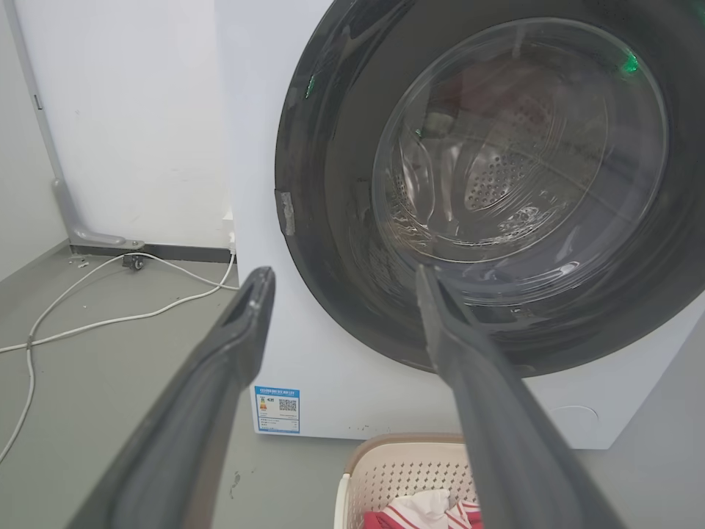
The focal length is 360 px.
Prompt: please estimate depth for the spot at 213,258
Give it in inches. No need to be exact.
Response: 47 inches

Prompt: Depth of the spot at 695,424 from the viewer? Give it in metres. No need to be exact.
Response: 0.71 metres

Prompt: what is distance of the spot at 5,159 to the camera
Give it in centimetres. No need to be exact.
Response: 85 centimetres

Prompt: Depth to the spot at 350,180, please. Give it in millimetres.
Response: 376 millimetres

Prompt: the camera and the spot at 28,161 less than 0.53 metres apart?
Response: nope

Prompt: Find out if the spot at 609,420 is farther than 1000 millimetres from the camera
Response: nope

